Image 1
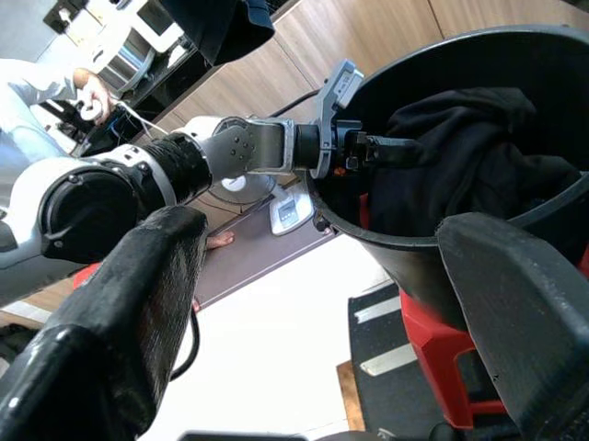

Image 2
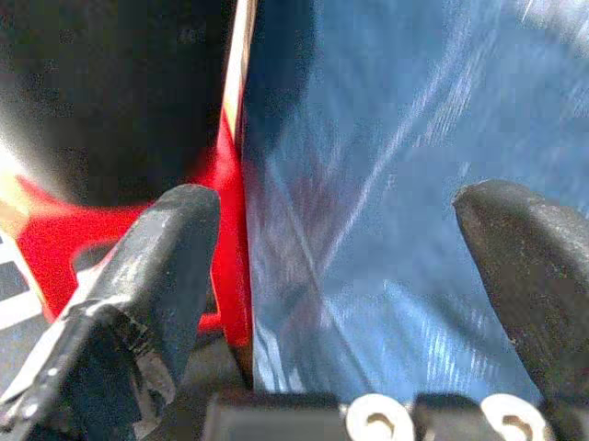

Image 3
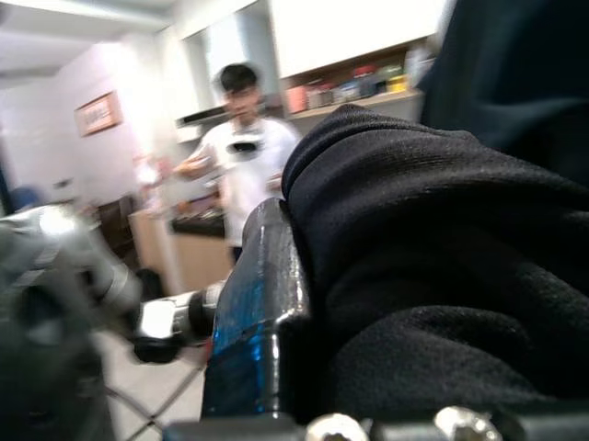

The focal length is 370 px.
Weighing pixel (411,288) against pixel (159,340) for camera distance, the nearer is pixel (411,288).
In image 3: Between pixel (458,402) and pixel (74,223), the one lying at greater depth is pixel (74,223).
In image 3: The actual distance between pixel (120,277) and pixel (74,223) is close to 8.1 centimeters.
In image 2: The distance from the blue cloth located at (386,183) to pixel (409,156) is 2.2 centimeters.
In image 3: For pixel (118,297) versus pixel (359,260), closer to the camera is pixel (359,260).
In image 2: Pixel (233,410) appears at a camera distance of 5.2 centimeters.
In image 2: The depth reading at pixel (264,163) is 35.0 centimeters.
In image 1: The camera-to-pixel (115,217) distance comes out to 25.1 centimeters.
